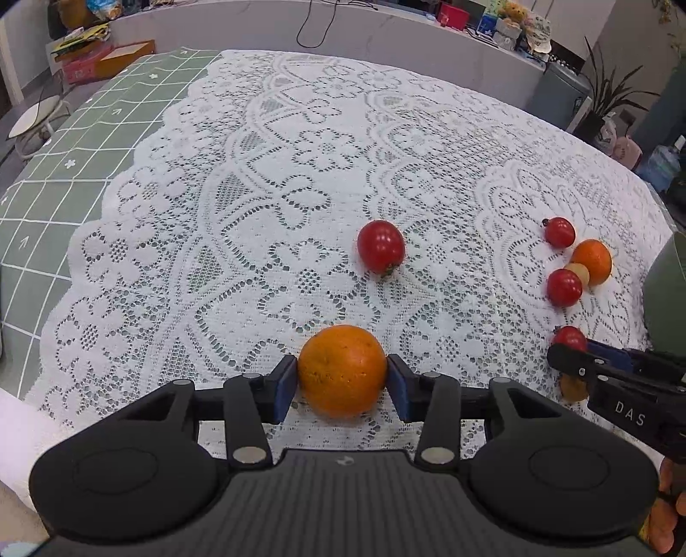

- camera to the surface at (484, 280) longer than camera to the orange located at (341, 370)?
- yes
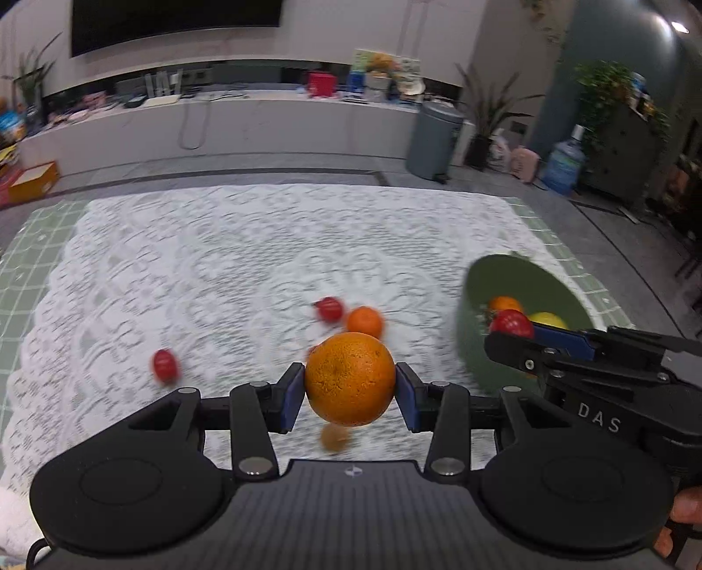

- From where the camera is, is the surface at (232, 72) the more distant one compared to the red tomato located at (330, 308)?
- yes
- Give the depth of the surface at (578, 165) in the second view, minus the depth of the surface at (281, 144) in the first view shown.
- 1679 mm
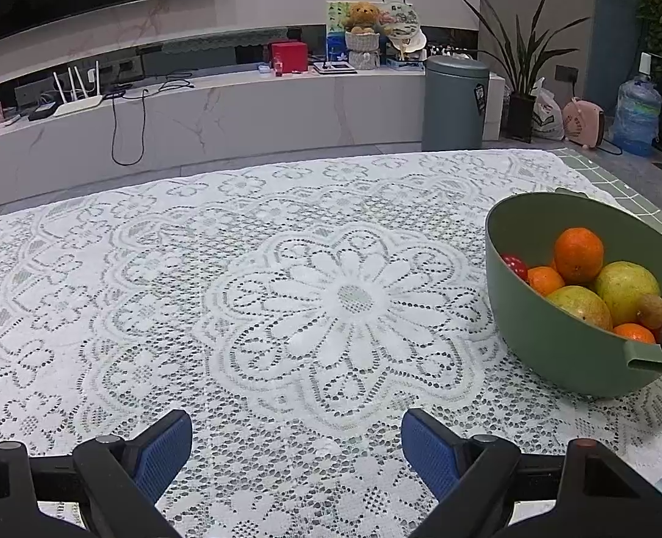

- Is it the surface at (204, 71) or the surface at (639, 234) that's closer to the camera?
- the surface at (639, 234)
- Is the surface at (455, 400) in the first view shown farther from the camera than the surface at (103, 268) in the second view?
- no
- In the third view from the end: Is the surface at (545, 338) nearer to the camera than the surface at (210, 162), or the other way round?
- the surface at (545, 338)
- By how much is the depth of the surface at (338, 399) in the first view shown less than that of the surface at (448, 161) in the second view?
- 1503 mm
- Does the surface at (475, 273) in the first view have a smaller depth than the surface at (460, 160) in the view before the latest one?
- yes
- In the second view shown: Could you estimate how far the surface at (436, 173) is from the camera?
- 1678 mm
